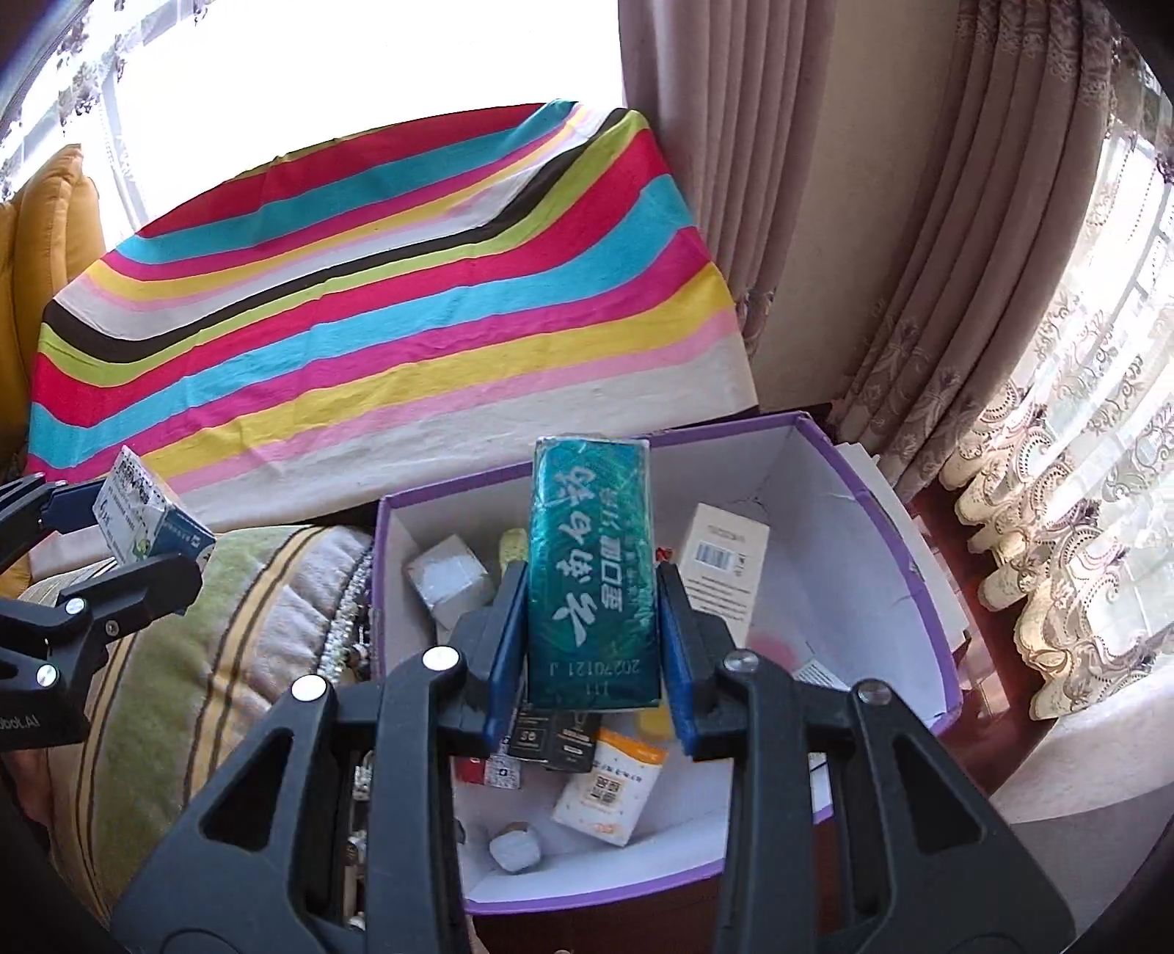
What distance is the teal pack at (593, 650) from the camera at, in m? 0.094
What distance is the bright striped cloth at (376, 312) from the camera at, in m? 0.388
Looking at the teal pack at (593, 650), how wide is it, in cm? 2.9
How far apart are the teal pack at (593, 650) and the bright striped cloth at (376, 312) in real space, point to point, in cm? 40.5
